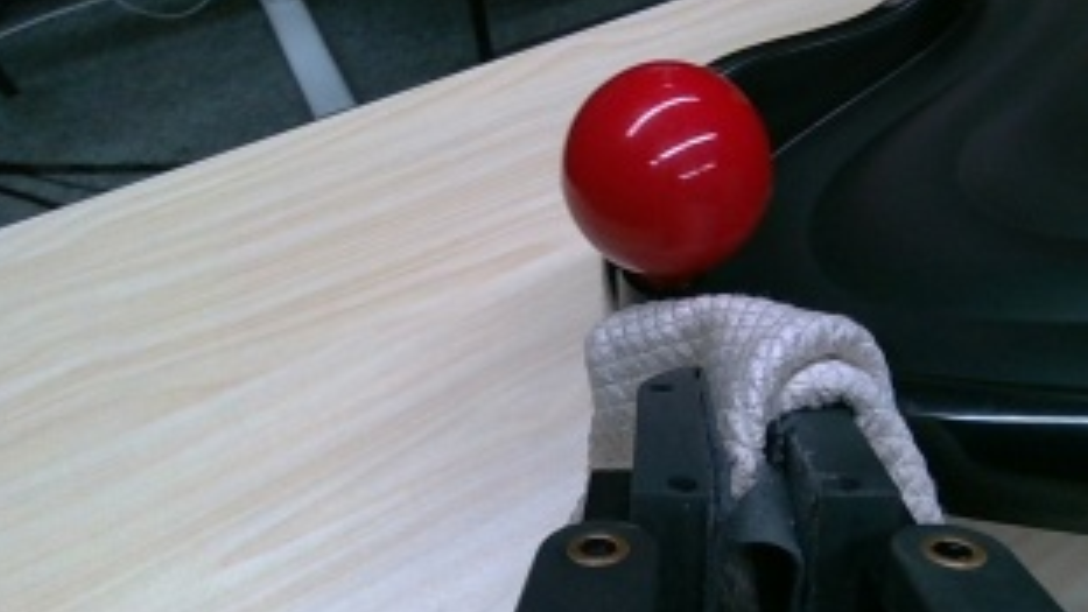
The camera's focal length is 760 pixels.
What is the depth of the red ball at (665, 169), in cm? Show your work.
Real size ≈ 3.1 cm
Endpoints: (564, 169), (771, 169)
Apparent size = 771 − 564 = 207 px
Distance = focal length × real size / apparent size = 760 × 3.1 / 207 = 11.4 cm
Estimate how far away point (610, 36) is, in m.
0.360
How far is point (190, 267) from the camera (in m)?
0.281
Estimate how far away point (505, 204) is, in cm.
30.0
